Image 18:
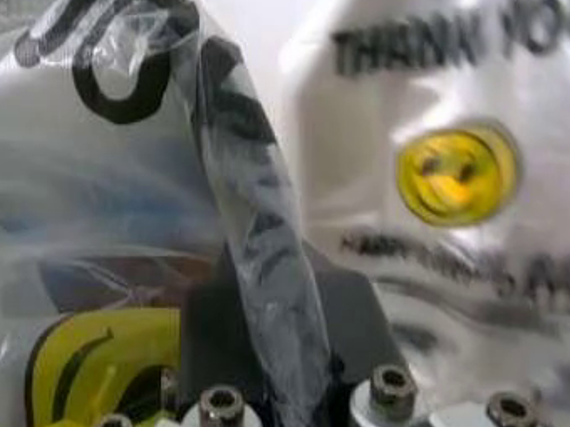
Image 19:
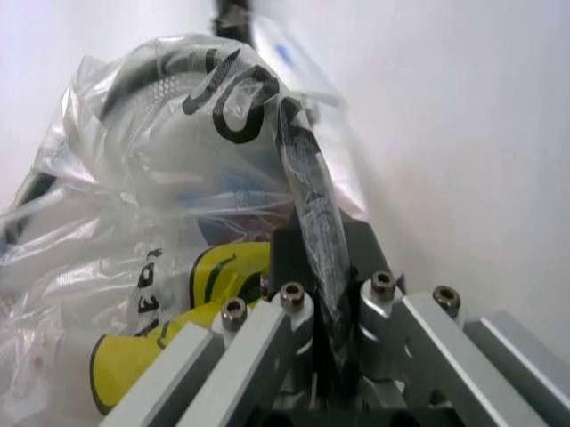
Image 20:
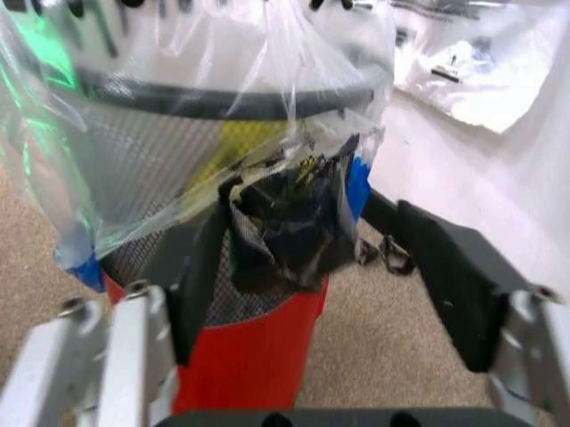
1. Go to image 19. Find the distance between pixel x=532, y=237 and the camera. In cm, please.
37.3
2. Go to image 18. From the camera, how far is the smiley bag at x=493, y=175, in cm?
43.6
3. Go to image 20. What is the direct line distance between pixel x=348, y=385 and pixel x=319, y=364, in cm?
3.8
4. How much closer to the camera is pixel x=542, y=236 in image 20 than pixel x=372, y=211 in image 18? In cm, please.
18.9
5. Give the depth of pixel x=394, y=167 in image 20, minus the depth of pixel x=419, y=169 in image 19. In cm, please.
10.3
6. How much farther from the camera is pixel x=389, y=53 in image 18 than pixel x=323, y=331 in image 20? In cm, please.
11.5
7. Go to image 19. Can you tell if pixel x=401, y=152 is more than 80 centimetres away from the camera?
No.
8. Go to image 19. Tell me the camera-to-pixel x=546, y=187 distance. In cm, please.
36.2
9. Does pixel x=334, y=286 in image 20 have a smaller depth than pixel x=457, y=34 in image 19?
No.
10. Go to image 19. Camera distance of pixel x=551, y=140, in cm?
35.4
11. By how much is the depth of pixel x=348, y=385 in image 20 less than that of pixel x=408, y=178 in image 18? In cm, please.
16.5
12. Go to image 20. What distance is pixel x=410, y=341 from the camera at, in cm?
38.4
